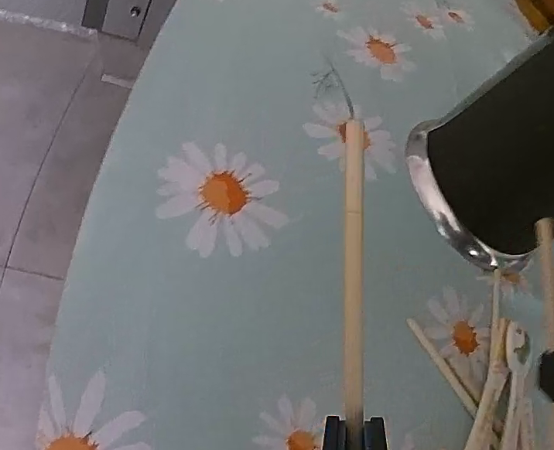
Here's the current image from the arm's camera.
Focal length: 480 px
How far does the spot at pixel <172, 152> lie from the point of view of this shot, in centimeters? Approximately 21.9cm.
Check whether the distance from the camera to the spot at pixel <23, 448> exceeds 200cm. No
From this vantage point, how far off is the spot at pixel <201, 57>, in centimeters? 25.7cm or so.
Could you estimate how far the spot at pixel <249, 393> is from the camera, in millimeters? Roughly 179mm from the viewpoint.
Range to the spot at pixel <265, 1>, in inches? Roughly 12.2in.
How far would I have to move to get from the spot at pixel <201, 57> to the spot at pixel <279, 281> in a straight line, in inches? The distance is about 5.4in.
